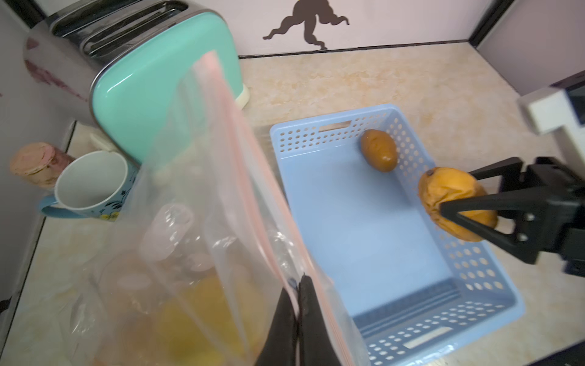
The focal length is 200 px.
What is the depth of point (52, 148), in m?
0.266
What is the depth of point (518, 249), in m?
0.189
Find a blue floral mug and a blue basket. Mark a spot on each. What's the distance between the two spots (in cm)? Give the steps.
Blue floral mug: pixel (94, 183), depth: about 28.2 cm
Blue basket: pixel (425, 287), depth: about 32.8 cm
Difference across the image: about 51.1 cm
Depth difference = 32.8 - 28.2 = 4.6 cm
Straight-line distance = sqrt(difference across the image^2 + depth difference^2) = sqrt(51.1^2 + 4.6^2) = 51.3 cm
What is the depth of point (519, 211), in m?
0.187
